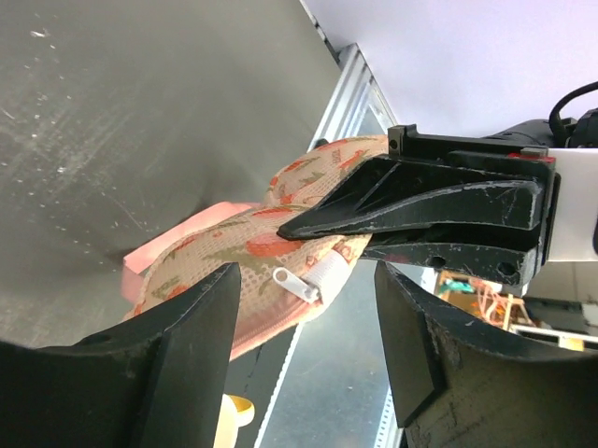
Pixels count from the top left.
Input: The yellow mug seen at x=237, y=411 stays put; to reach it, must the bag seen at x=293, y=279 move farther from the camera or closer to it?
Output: farther
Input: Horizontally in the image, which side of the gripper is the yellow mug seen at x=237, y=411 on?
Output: left
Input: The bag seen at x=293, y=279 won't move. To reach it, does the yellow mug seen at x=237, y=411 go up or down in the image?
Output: up
